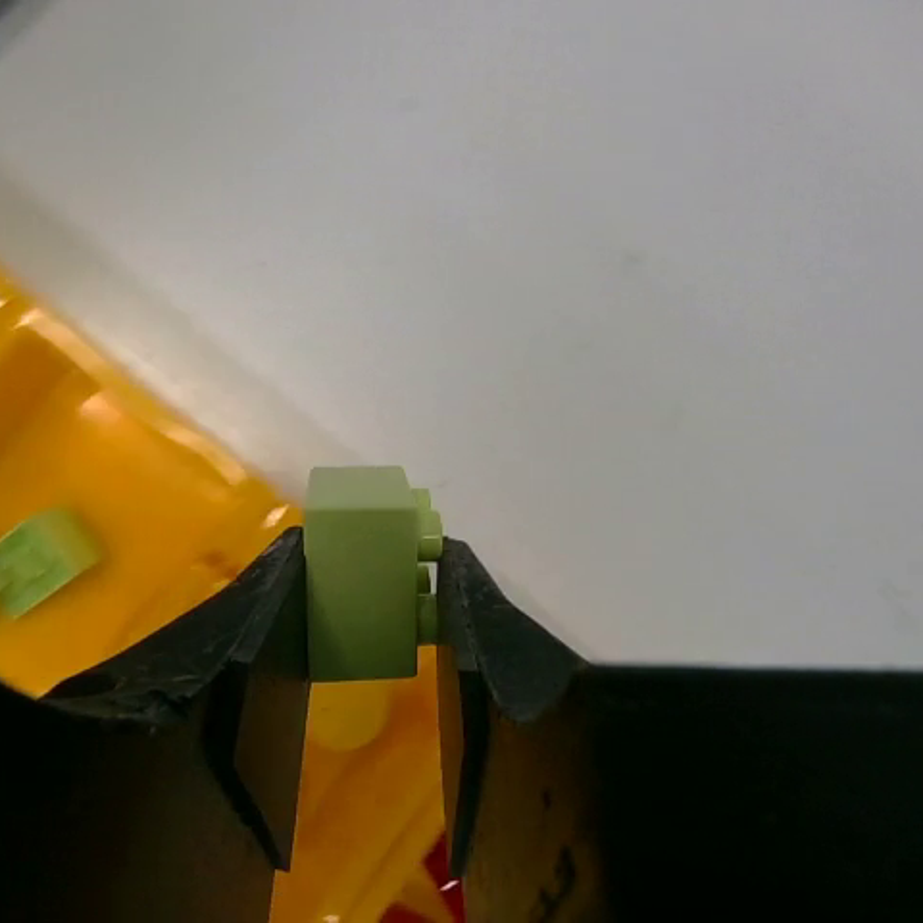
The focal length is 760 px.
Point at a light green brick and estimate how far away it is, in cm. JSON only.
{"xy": [49, 548], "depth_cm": 31.7}
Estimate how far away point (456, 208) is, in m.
0.389
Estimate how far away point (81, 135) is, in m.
0.354
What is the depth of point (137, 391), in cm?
27.4
